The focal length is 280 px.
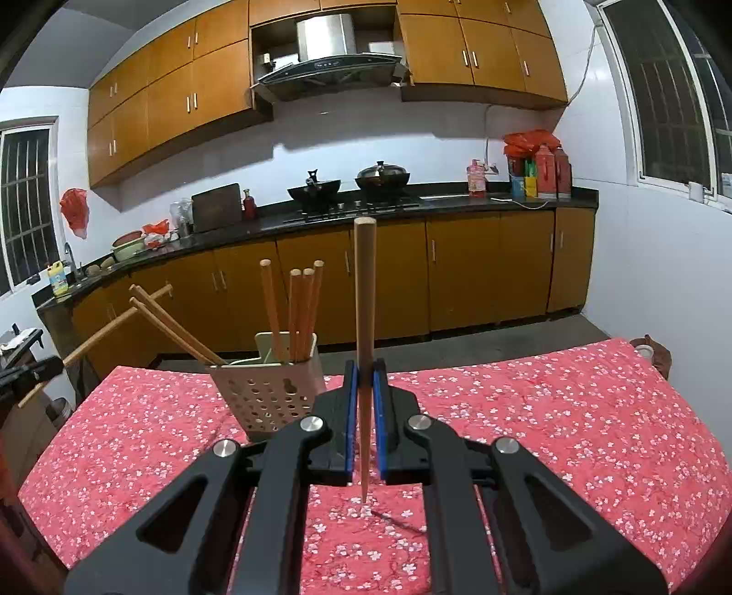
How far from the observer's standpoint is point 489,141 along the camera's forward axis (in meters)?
1.671

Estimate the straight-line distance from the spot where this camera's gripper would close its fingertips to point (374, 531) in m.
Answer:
0.225

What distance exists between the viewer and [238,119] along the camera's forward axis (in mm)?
1387

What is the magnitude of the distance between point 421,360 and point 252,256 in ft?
3.517

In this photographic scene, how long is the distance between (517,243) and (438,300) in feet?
1.842

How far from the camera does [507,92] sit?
1.274 metres

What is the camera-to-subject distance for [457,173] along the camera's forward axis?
1.775m

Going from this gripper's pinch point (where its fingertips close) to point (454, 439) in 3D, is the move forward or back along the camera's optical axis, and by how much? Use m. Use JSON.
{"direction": "back", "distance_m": 0.059}

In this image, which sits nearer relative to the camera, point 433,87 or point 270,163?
point 433,87

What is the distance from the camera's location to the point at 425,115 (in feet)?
5.314

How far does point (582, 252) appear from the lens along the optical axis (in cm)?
140.3

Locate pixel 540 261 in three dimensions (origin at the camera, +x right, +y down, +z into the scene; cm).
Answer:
(103.2, -21.3, 143.3)

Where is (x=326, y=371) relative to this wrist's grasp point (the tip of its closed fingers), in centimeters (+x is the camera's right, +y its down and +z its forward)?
(-21.7, 37.1, 137.8)

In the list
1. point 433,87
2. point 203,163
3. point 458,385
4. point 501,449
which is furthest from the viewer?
point 203,163

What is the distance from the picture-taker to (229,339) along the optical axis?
1.633 m

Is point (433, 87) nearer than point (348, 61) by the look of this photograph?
No

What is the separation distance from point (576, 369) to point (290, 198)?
1897 mm

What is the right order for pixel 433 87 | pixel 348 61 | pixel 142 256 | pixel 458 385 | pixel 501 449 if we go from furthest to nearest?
pixel 142 256 > pixel 433 87 > pixel 348 61 > pixel 458 385 > pixel 501 449

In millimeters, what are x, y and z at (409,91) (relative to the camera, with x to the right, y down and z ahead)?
(266, -1261, 1379)

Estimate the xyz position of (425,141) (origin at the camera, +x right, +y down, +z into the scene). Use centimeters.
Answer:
(40.7, -106.5, 169.5)

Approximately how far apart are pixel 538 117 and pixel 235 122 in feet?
7.281

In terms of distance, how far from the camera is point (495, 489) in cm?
5.7

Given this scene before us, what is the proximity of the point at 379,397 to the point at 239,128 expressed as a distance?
84.35 inches

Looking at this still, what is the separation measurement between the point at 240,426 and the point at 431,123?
1.991 metres

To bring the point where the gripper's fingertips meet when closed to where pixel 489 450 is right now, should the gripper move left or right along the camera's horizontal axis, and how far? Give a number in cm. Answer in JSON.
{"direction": "right", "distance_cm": 3.5}

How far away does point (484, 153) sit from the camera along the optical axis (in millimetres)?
1708

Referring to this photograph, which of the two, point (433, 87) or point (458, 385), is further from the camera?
point (433, 87)
